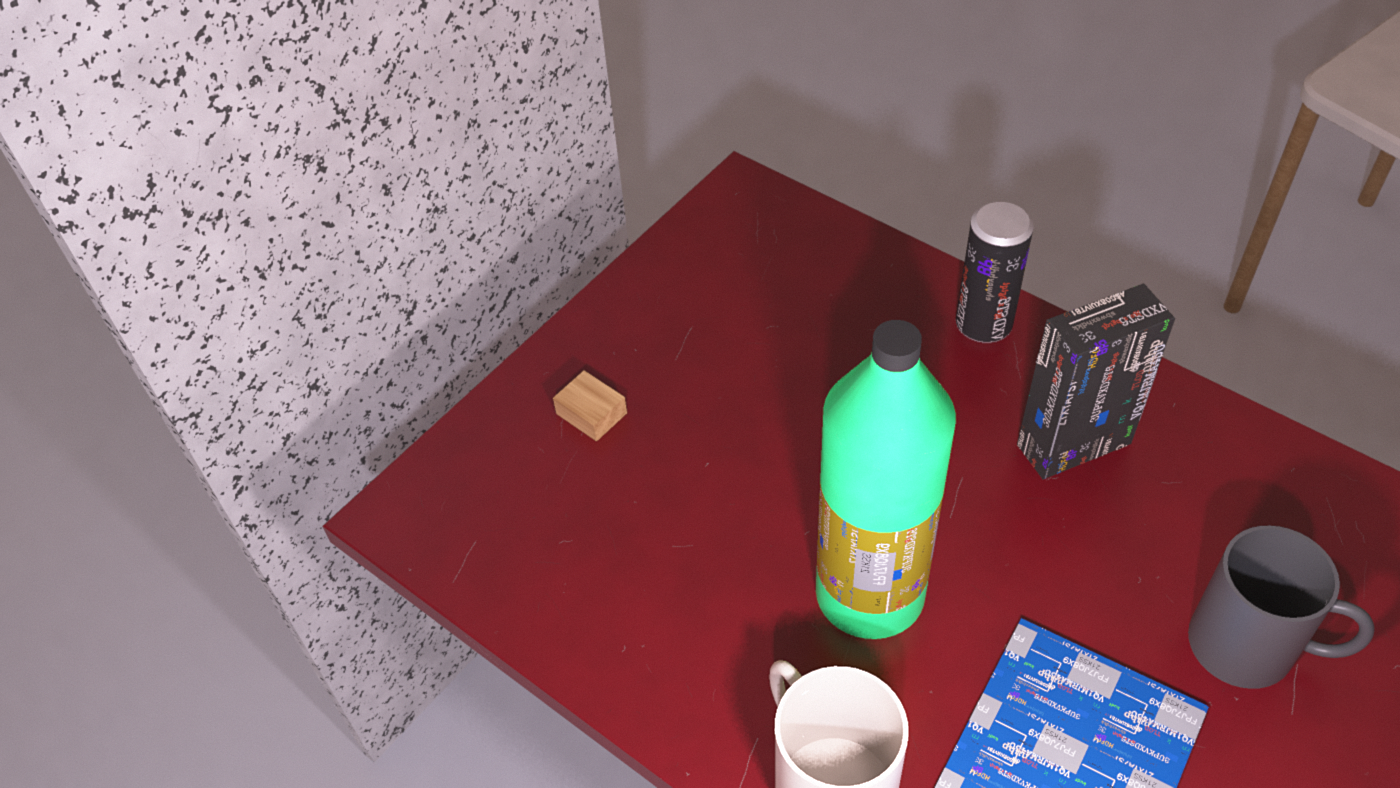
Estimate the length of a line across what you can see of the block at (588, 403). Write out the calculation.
Actual size: about 5.6 cm
Edges: (565, 388), (615, 422)
Size in pixels = sqrt((615 - 565)^2 + (422 - 388)^2) = 60 px
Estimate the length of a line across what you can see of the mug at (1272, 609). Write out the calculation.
Actual size: about 12.2 cm
Edges: (1199, 660), (1335, 567)
Size in pixels = sqrt((1335 - 1199)^2 + (660 - 567)^2) = 165 px
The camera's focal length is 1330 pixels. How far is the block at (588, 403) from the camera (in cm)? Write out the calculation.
Distance = focal length * actual size / size in pixels = 1330 * 5.6 / 60 = 124.1 cm
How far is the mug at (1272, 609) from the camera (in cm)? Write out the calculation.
Distance = focal length * actual size / size in pixels = 1330 * 12.2 / 165 = 98.3 cm
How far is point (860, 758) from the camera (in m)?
0.977
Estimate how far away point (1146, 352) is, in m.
1.038
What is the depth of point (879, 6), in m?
2.780
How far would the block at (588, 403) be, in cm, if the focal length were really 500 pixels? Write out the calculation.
Distance = focal length * actual size / size in pixels = 500 * 5.6 / 60 = 46.7 cm
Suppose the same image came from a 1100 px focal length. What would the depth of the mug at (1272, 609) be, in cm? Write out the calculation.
Distance = focal length * actual size / size in pixels = 1100 * 12.2 / 165 = 81.3 cm
